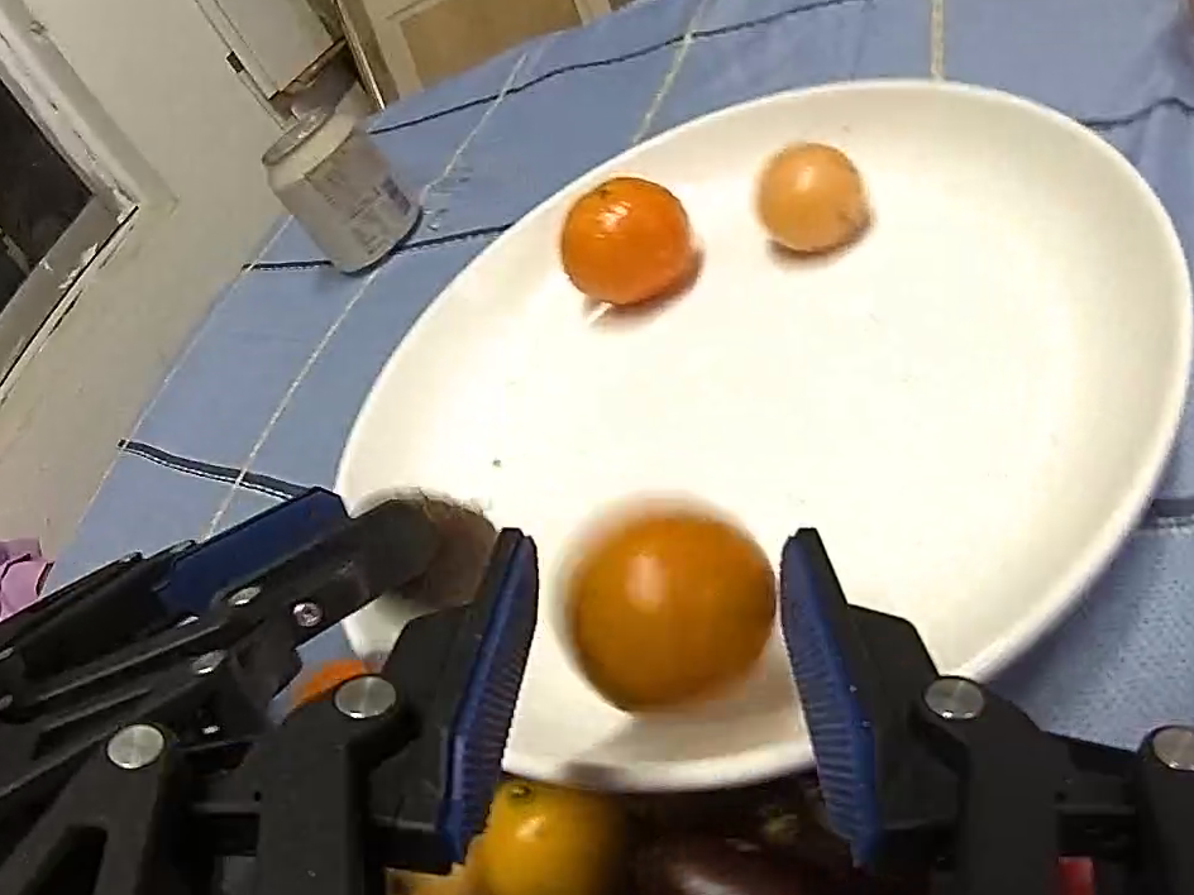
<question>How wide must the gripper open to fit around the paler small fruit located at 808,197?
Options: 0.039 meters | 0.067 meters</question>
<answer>0.039 meters</answer>
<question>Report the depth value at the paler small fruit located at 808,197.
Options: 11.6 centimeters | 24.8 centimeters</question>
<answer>24.8 centimeters</answer>
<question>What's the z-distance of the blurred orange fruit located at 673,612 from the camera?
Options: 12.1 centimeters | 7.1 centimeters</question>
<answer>12.1 centimeters</answer>
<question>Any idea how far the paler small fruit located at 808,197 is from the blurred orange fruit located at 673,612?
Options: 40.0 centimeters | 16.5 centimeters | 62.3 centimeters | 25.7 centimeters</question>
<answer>16.5 centimeters</answer>
